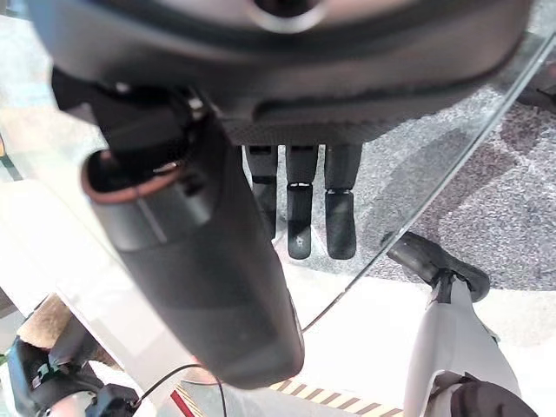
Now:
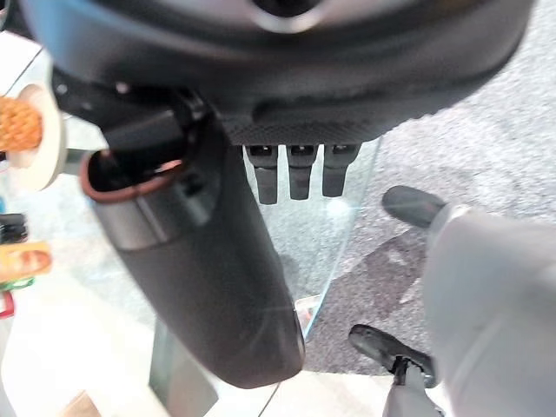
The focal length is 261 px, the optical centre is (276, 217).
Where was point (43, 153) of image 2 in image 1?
out of view
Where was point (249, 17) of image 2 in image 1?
on the gripper
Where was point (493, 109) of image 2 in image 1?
out of view
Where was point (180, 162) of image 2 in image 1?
on the gripper
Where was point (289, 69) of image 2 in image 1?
on the gripper
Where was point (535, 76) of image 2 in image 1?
out of view
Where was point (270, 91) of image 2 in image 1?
on the gripper
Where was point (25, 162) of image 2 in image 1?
out of view
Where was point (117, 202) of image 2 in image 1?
on the gripper
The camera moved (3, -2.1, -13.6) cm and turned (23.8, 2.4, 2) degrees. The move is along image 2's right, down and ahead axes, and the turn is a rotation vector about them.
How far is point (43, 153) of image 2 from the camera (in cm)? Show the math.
In image 1: out of view, so can't triangulate
Estimated depth ≈ 47.6 cm
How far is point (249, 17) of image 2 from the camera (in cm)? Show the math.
In image 1: it moves with the camera, so can't triangulate
Estimated depth ≈ 4.2 cm
